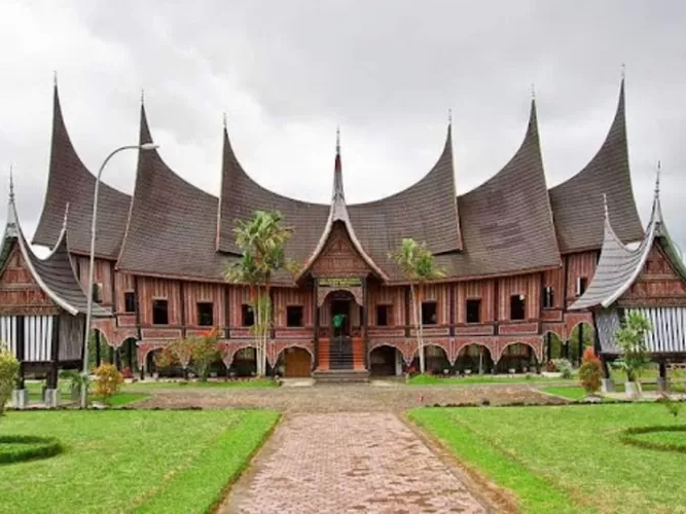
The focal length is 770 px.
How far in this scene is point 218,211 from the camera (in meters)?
39.9

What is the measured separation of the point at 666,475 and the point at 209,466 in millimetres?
6228

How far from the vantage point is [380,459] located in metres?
12.1

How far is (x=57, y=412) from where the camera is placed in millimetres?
19367

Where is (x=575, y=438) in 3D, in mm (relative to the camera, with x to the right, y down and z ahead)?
(4081, 3188, 13620)

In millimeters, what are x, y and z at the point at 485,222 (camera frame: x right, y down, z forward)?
(7360, -1774, 39888)

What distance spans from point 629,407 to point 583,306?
784 cm

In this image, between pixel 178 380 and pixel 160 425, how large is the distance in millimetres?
18563

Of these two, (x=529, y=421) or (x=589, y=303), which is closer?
(x=529, y=421)

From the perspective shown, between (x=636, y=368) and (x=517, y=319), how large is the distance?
1435cm

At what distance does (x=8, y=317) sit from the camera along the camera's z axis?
23244 millimetres

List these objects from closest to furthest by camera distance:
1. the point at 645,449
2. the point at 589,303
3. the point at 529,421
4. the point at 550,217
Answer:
the point at 645,449, the point at 529,421, the point at 589,303, the point at 550,217

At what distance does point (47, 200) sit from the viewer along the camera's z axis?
124 feet

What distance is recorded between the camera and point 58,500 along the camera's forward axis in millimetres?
8952

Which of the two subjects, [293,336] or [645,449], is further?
[293,336]

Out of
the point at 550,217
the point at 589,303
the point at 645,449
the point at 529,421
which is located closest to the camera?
the point at 645,449

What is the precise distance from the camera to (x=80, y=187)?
38.6 m

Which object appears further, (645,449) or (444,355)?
(444,355)

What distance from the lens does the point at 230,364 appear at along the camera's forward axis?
1461 inches

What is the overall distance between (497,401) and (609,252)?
9560 millimetres

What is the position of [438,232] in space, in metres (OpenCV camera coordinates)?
(4.96, -1.25, 40.15)

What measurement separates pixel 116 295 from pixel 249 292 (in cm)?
632

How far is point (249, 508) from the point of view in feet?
29.0
